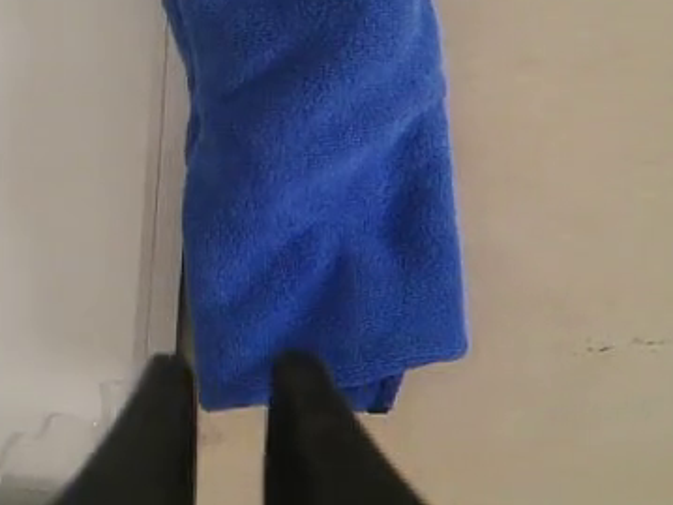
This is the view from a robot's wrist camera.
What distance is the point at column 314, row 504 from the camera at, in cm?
It's roughly 8.4 centimetres from the lens.
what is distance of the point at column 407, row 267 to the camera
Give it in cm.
Around 28.3 centimetres.
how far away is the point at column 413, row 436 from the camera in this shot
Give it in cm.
The camera is 32.0 centimetres from the point at column 413, row 436.
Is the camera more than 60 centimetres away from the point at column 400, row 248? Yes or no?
no
